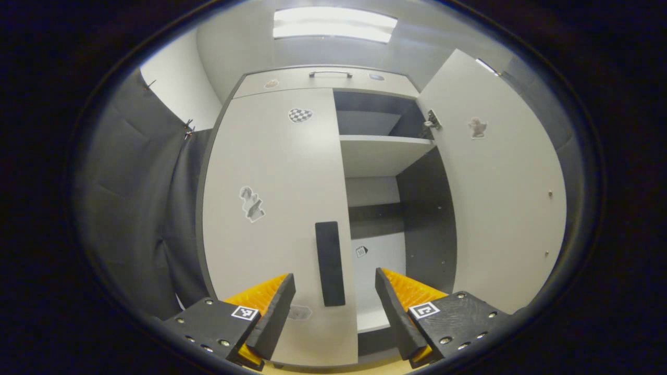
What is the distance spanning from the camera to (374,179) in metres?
0.563

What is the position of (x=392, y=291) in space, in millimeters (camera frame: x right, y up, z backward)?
(45, -86, -98)

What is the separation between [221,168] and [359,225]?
0.436 meters

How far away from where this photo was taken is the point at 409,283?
105 mm

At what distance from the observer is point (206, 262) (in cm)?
19.6

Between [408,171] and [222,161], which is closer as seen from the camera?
[222,161]

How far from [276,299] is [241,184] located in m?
0.205

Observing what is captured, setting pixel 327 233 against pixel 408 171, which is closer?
pixel 327 233

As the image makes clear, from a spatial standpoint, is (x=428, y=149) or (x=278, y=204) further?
(x=428, y=149)

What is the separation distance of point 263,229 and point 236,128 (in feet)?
0.723

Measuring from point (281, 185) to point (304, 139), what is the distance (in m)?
0.097

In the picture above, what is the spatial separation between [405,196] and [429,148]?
22.1 centimetres

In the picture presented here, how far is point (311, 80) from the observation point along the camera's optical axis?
31.7 centimetres

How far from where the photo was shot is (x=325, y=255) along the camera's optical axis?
0.628 feet

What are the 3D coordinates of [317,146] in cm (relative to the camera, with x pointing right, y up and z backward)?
(-2.4, 8.3, -26.6)

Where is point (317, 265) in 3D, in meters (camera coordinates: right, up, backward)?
(-0.022, -0.125, -0.219)

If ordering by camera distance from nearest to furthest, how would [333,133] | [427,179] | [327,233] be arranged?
[327,233] < [333,133] < [427,179]

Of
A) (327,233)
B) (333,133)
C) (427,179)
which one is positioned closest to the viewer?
(327,233)

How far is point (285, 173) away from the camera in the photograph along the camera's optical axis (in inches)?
9.78

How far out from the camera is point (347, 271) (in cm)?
21.7

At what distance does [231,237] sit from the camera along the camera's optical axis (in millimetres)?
214

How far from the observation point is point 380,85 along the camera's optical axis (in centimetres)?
32.8

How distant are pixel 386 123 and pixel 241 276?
23.50 inches
